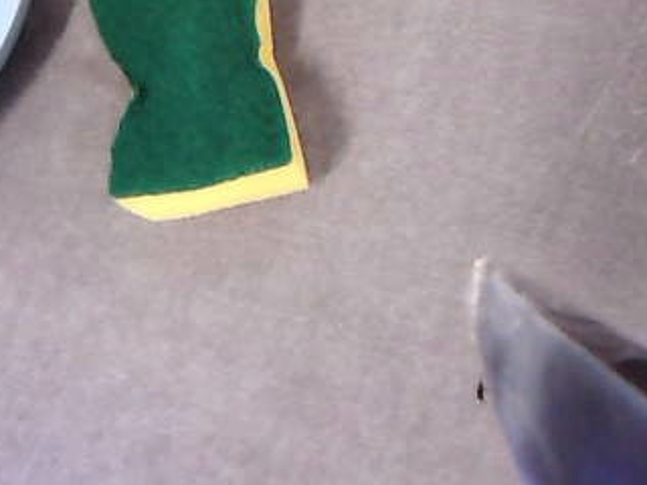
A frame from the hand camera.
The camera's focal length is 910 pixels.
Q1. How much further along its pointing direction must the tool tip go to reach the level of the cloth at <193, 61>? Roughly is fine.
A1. 19 cm.

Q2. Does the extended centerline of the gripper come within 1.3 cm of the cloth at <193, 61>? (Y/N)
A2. N

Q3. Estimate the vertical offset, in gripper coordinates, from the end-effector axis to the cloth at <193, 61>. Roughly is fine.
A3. Down: 3 cm.

